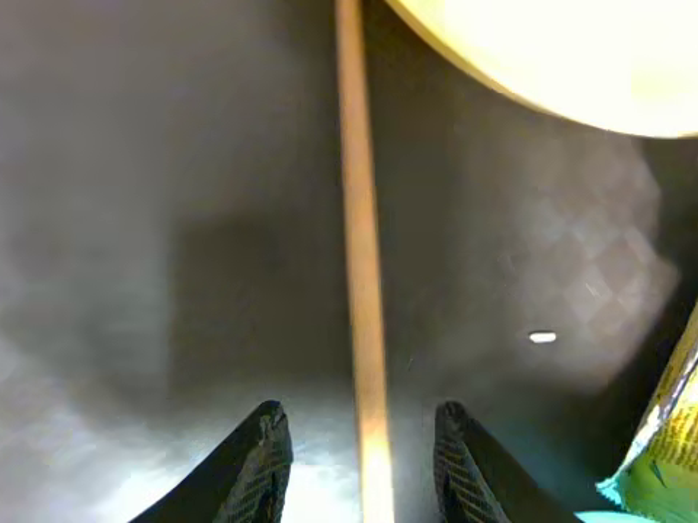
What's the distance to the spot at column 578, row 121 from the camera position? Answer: Roughly 5.1 in
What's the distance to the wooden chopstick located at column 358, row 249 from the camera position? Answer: Roughly 4.7 in
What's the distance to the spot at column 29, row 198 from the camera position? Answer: Roughly 4.3 in
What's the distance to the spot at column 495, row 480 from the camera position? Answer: Roughly 2.4 in
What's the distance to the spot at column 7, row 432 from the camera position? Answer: Roughly 4.3 in
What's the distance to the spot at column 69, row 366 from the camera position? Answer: Roughly 4.3 in
